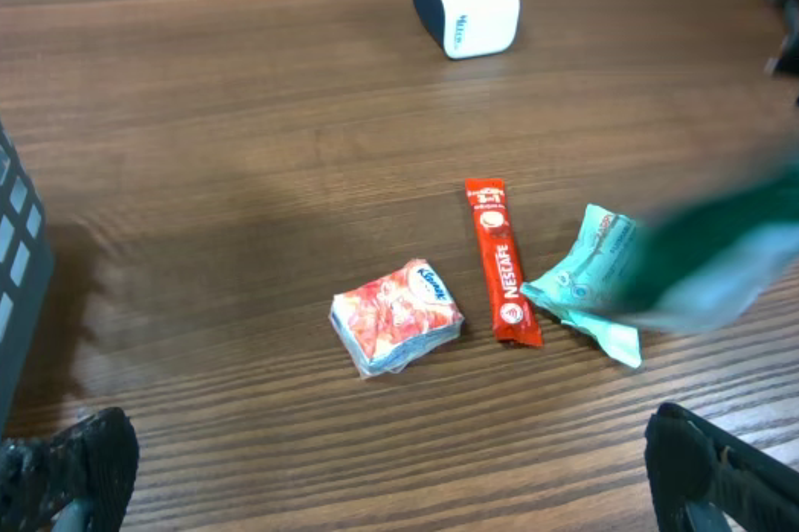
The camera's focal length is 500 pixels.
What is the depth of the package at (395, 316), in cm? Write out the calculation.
True size ≈ 7.2 cm
Opposite edges: (346, 345), (446, 288)
Size in pixels = √((446 − 346)² + (345 − 288)²) = 115 px
Distance from the camera = focal length × true size ÷ size in pixels = 500 × 7.2 ÷ 115 = 31.3 cm
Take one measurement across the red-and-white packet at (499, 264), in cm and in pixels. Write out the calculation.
True size ≈ 2.7 cm
Opposite edges: (484, 268), (519, 259)
Size in pixels = √((519 − 484)² + (268 − 259)²) = 36 px
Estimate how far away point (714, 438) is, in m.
0.078
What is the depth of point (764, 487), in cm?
6.7
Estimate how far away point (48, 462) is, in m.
0.071
